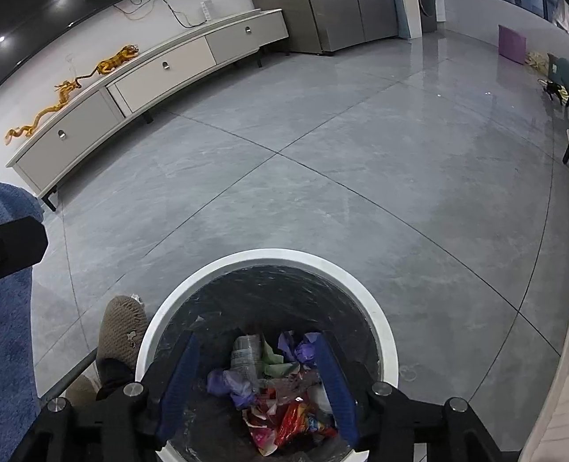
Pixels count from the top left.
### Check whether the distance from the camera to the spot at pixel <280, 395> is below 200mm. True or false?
false

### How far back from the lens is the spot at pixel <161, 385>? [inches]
Estimated at 2.9in.

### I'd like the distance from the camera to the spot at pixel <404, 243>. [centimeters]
Approximately 57.2cm.

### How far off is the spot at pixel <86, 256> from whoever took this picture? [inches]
30.5in.

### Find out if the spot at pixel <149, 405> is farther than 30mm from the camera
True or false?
true

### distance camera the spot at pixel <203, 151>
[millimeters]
It's roughly 991mm from the lens.

